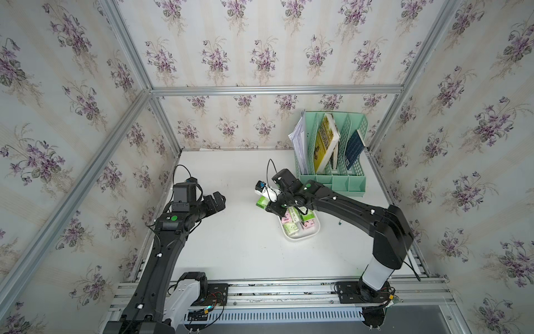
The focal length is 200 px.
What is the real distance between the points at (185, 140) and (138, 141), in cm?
32.0
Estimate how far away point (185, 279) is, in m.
0.641
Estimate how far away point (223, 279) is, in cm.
78.6
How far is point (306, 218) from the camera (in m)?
0.887
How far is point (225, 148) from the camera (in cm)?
126.4
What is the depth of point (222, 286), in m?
0.758
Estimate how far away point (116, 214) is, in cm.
78.0
